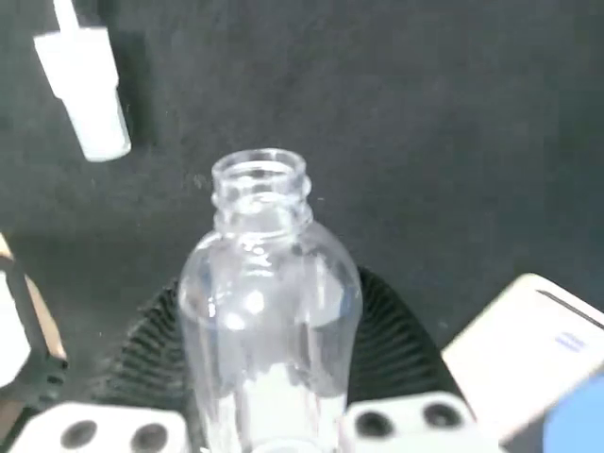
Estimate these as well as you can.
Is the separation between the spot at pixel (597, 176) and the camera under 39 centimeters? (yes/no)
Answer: yes
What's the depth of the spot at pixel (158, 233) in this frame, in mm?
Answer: 195 millimeters
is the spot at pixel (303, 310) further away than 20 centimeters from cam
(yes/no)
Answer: no
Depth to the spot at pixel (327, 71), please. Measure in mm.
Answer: 163 millimeters
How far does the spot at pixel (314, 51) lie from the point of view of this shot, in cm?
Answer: 16.0 centimeters
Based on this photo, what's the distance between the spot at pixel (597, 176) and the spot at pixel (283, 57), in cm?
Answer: 13.9 centimeters
